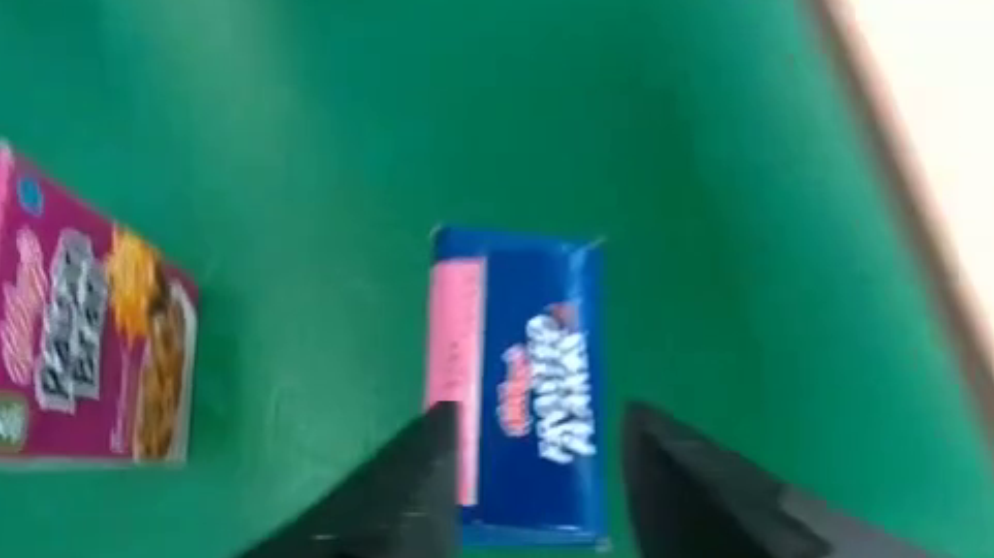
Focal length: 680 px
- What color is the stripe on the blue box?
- Pink
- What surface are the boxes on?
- A smooth green surface
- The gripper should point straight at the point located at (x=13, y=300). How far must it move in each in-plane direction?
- left 12.7 cm; up 0.4 cm
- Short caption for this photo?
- Gripper over a small blue box
